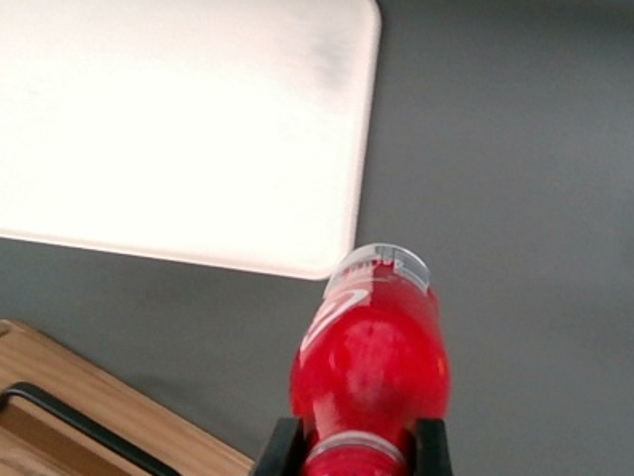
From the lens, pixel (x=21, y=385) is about 51 cm away.
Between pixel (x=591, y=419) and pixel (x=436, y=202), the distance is 26 cm.
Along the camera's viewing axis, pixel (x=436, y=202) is 56 cm out.
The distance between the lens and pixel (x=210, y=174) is 58 cm.
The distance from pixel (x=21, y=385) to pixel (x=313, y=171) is 29 cm.
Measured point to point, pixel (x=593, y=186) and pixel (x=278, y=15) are 32 cm apart.
